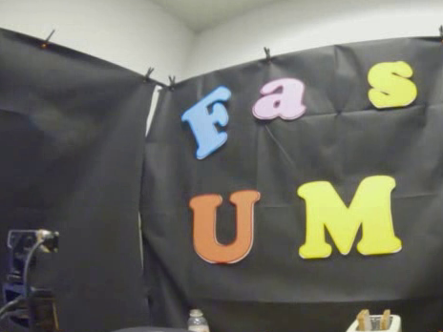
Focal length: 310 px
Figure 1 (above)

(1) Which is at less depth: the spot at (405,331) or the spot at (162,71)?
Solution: Closer: the spot at (405,331)
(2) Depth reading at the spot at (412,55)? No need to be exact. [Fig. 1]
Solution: About 1100 millimeters from the camera.
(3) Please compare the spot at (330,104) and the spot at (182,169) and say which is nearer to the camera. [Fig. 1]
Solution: Closer: the spot at (330,104)
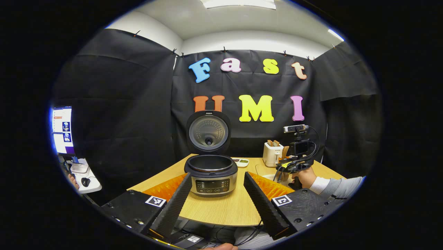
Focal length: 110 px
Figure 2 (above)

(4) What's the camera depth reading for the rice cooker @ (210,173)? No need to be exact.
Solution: Maybe 353 millimeters.
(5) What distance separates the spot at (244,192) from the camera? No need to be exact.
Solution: The depth is 390 millimeters.
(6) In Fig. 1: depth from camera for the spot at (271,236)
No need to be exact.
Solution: About 1077 millimeters.
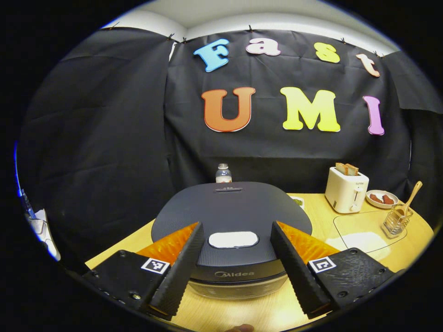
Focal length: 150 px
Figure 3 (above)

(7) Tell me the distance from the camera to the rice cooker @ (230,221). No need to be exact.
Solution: 163 millimeters from the camera.
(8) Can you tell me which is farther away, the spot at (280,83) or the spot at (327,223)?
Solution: Farther: the spot at (280,83)
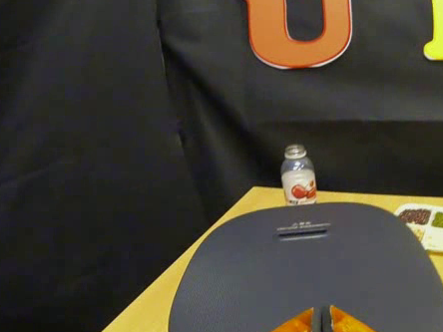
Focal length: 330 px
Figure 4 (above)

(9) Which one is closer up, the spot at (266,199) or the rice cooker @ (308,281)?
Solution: That would be the rice cooker @ (308,281).
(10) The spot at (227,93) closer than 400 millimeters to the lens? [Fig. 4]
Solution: no
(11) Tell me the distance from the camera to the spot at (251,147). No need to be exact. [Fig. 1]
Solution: 1279 millimeters from the camera.
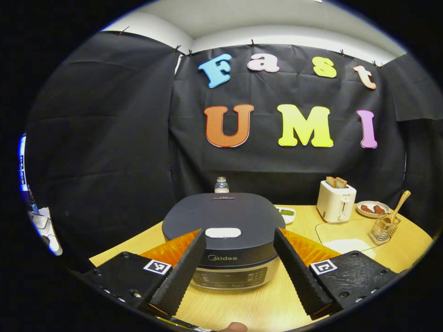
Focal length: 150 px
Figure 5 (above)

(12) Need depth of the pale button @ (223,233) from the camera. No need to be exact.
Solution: 179 millimeters, roughly.
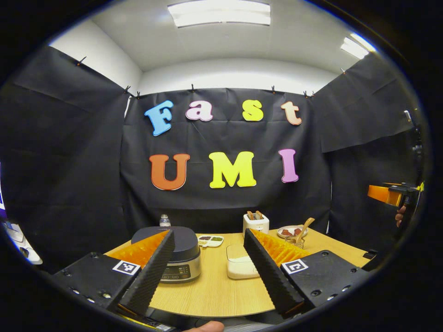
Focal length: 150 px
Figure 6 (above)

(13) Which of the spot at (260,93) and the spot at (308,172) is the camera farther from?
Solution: My answer is the spot at (260,93).
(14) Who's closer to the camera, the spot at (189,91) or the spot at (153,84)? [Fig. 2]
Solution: The spot at (153,84) sits closer.
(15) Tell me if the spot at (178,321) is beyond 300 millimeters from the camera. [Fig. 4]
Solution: no
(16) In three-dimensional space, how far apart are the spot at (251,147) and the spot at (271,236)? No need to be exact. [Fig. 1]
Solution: Approximately 429 millimeters.
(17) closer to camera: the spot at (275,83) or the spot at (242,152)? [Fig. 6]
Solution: Looks like the spot at (242,152).
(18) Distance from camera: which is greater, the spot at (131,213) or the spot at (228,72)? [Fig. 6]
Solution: The spot at (228,72), by depth.
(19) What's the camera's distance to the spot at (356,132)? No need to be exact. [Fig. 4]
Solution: 744 millimeters or so.
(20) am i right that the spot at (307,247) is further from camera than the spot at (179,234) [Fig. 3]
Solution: no
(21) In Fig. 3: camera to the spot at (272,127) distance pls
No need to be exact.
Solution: The camera is 745 millimeters from the spot at (272,127).
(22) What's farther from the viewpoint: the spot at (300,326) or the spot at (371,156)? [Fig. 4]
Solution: The spot at (371,156), it's more distant.
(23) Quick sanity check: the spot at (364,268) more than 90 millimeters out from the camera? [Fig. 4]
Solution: yes
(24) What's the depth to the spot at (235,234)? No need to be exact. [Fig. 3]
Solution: 136 millimeters or so.
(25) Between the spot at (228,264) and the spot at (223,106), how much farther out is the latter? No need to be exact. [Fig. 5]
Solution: Around 747 millimeters deeper.
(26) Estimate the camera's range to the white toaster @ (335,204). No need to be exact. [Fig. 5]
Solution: The camera is 405 millimeters from the white toaster @ (335,204).
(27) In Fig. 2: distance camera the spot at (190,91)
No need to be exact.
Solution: Around 1121 millimeters.
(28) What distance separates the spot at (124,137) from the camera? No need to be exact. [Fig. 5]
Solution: Estimated at 705 millimeters.
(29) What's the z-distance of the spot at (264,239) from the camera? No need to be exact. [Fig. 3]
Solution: It's 124 millimeters away.
